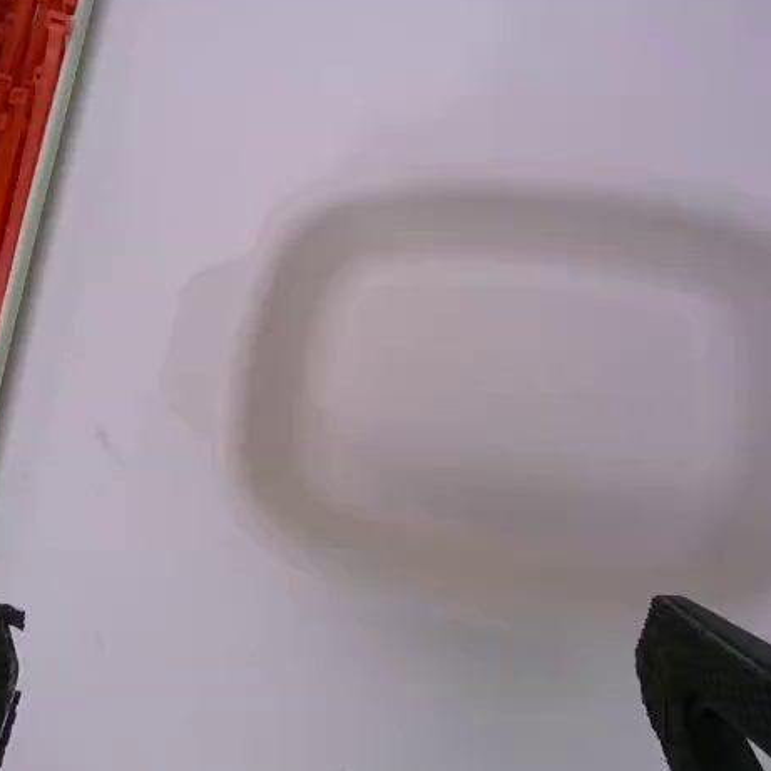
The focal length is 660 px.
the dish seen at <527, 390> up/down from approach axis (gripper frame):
Down: 1.3 inches.
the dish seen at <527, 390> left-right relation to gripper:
Right.
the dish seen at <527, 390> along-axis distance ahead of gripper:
6.0 inches.
